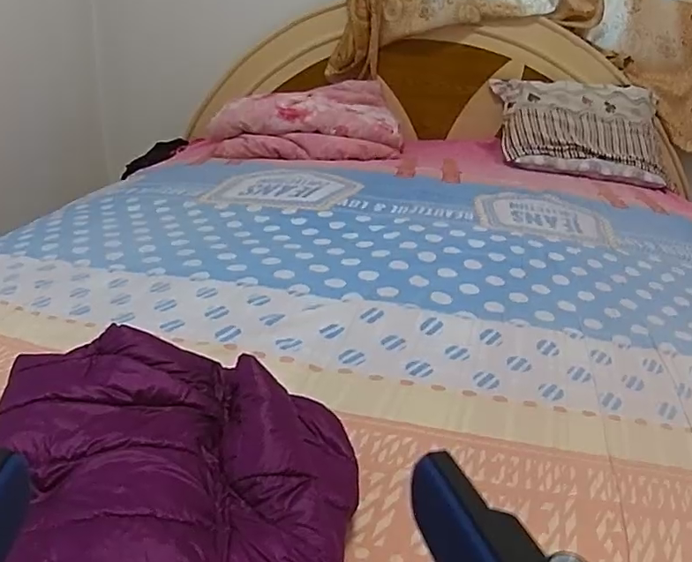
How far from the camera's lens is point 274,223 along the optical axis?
0.91 meters

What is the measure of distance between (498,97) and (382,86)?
38.3cm

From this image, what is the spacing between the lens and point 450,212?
1.00 m

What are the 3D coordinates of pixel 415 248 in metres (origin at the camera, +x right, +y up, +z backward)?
(0.105, 0.049, -0.817)

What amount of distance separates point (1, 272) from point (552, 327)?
0.76 metres

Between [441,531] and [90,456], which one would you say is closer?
[441,531]

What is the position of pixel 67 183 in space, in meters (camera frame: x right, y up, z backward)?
(-1.115, 0.415, -2.002)

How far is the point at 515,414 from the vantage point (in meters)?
0.45

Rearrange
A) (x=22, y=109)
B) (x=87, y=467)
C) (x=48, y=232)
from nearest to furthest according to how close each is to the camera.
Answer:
(x=87, y=467) → (x=48, y=232) → (x=22, y=109)

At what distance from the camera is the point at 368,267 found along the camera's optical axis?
74.1 cm

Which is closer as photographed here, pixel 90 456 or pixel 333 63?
pixel 90 456

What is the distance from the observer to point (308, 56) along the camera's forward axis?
1801mm

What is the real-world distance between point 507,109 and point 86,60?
166.9 centimetres

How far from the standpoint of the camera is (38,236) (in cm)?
85.9

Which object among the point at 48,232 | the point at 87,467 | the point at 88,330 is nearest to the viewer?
the point at 87,467

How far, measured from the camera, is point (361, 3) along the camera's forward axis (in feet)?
5.33

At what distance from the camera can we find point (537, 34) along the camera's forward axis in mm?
1548

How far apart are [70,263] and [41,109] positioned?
1.44 meters

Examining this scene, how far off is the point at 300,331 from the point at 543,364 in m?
0.26

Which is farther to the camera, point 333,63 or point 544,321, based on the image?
point 333,63

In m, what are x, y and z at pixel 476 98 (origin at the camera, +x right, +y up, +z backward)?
(0.445, 0.587, -1.687)

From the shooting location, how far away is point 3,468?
8.4 centimetres

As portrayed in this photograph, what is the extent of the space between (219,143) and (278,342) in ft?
3.51
